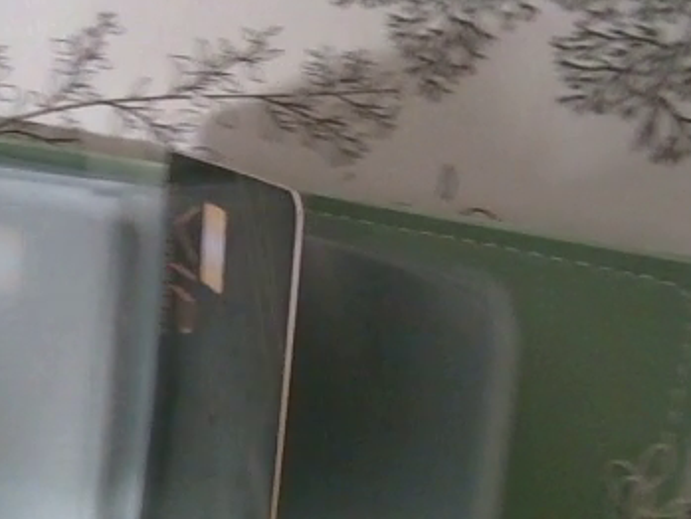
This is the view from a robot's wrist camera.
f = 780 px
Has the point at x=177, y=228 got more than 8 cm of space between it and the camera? yes
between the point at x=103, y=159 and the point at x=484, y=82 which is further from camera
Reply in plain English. I'd go with the point at x=103, y=159.
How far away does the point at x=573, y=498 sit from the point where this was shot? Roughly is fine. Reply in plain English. Approximately 11 cm.
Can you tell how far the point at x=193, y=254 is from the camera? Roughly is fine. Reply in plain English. Close to 12 cm.
